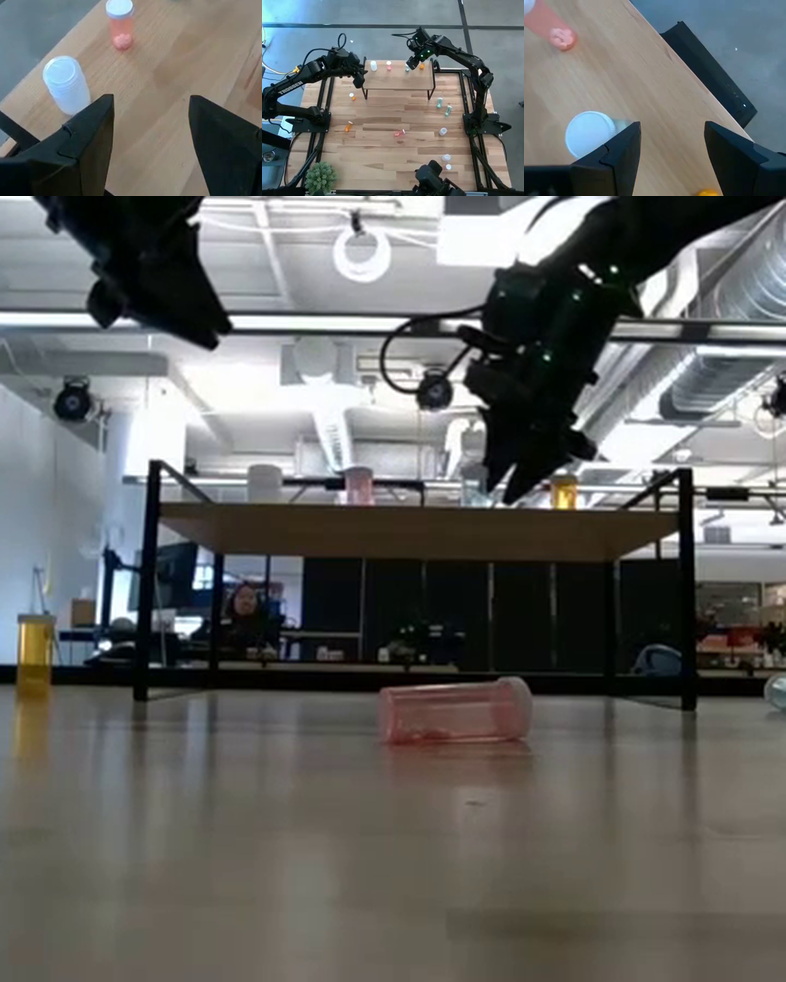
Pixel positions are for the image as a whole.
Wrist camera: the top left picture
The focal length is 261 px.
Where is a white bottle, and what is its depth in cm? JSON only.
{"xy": [65, 84], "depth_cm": 21.7}
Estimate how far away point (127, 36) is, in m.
0.29
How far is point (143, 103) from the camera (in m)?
0.26
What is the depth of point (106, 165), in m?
0.09
